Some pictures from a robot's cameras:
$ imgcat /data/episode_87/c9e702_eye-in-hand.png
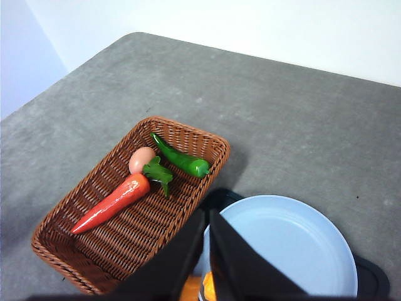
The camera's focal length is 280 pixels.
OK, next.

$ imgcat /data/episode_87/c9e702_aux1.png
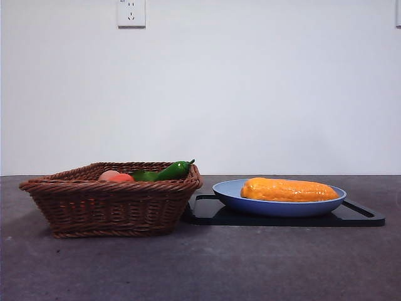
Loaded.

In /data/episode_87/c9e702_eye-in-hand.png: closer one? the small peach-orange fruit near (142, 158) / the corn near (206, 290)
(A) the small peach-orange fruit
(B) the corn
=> (B)
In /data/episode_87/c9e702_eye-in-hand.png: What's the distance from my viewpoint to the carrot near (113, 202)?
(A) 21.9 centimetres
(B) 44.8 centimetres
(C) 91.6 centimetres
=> (B)
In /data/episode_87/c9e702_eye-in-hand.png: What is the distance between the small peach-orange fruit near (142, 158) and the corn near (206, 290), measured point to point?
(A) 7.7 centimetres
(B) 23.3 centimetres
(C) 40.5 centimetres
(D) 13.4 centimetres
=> (B)
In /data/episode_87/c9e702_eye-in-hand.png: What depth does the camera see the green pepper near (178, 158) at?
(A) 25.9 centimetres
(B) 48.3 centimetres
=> (B)
